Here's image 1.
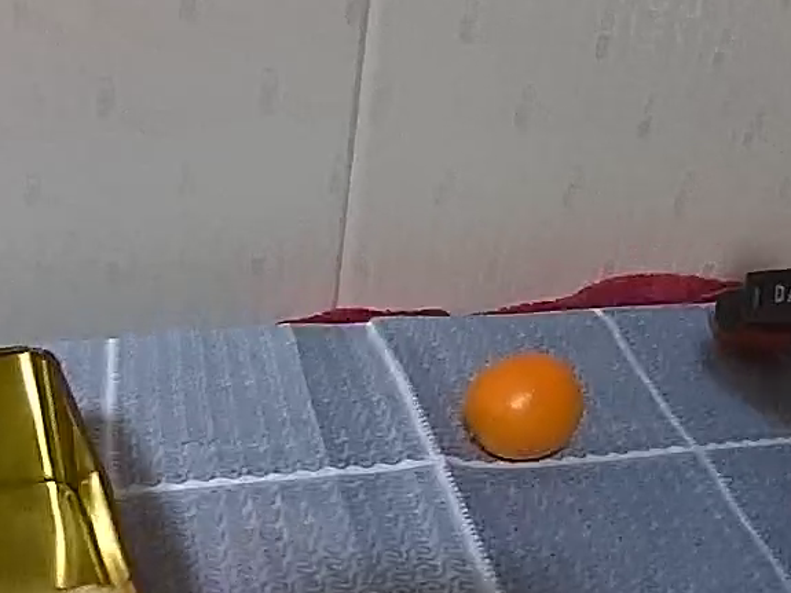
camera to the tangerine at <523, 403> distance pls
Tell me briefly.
About 11 inches from the camera.
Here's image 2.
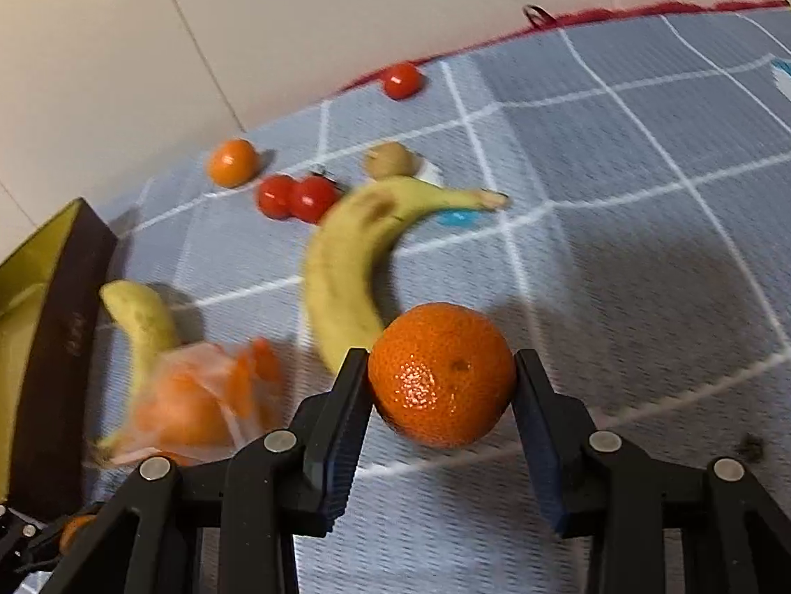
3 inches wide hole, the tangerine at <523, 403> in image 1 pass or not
Yes
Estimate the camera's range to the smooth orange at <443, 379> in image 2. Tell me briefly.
Roughly 4 inches from the viewpoint.
